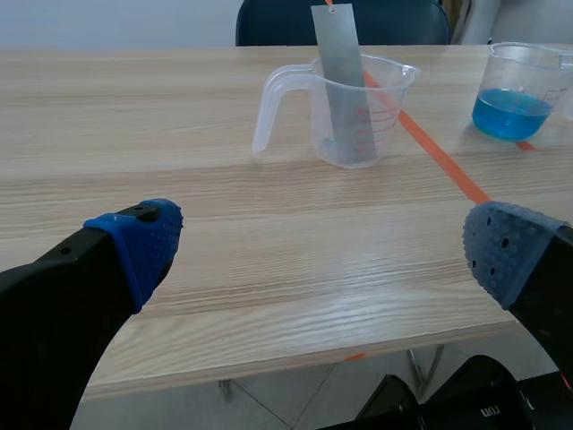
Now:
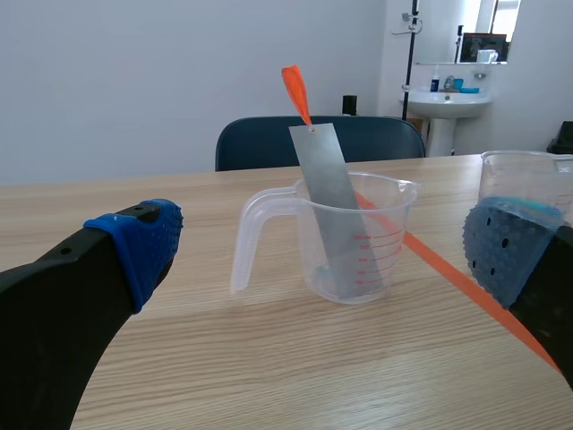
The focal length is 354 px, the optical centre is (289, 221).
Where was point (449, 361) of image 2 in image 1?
[415, 212]
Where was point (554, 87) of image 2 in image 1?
out of view
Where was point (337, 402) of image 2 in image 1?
[327, 229]
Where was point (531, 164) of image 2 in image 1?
[538, 58]
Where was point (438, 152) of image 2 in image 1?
[472, 39]
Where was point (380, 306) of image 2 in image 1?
[371, 172]
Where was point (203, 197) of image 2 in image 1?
[226, 71]
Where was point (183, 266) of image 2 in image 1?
[212, 130]
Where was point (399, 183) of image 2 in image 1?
[403, 67]
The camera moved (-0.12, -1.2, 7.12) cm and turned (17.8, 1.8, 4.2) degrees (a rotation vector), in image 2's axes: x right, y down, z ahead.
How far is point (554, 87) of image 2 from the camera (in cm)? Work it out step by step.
Same point in image 1: out of view, so can't triangulate
Depth ≈ 220.5 cm
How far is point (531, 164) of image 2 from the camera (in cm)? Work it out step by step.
Same point in image 1: (538, 58)
Lens distortion: small
Without the rotation = (538, 58) rotated by (-17.8, -1.8, -4.2) degrees = (493, 165)
Disparity in x = 493 − 531 = -38 px
Pixels from centre = 493 − 289 = 204 px
Depth = (focal length × move right − pixels from centre × move ahead) ÷ disparity = (354 × (-0.12) − 204 × 7.12) ÷ (-38) = (-42.48 − 1452.48) ÷ (-38) = -1494.96 ÷ (-38) = 39.3 cm
